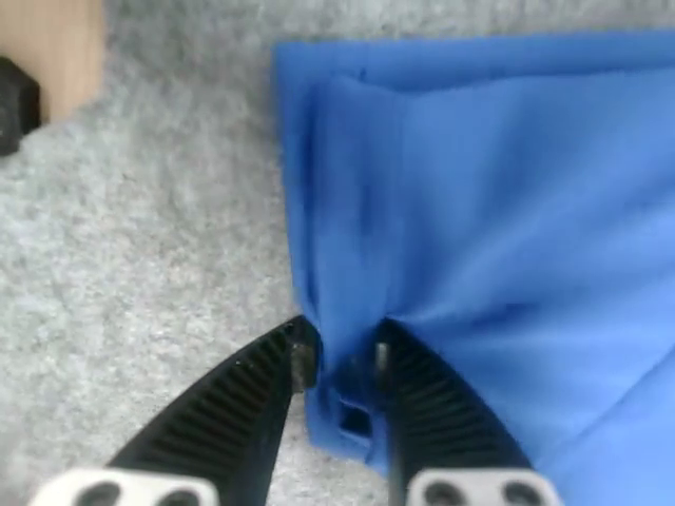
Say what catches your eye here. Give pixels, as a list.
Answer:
- blue shirt (506, 211)

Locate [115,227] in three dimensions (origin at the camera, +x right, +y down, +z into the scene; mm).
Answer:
(-52, -6, 106)

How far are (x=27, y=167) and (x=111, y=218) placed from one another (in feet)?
0.06

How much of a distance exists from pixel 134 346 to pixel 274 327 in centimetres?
3.8

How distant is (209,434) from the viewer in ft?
0.29

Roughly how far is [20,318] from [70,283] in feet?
0.06

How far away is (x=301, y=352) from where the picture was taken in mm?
115

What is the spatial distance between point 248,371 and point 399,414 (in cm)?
3.4

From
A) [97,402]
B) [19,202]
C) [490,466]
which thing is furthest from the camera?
[97,402]

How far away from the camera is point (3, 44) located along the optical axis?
91 millimetres

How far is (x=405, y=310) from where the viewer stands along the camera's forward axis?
11.8 centimetres

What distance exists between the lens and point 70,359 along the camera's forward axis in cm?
12.5

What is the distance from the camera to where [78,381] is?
0.13 m

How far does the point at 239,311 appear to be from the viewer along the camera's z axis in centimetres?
11.6

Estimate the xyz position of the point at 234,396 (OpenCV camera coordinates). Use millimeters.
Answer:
(-23, 29, 97)

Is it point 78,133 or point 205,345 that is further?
point 205,345

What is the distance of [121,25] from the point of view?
8.9cm

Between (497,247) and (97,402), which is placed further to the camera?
(97,402)
